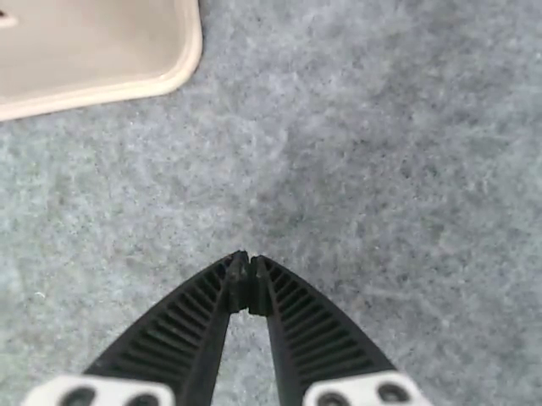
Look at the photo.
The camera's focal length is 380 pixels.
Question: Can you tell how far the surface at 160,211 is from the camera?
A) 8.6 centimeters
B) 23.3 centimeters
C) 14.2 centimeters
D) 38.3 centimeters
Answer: C

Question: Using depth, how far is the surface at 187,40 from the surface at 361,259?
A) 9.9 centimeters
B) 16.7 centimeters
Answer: A

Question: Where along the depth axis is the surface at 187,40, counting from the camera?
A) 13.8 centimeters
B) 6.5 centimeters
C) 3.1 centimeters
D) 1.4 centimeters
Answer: A

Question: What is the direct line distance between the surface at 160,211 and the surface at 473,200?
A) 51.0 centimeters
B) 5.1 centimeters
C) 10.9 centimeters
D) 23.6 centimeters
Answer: C

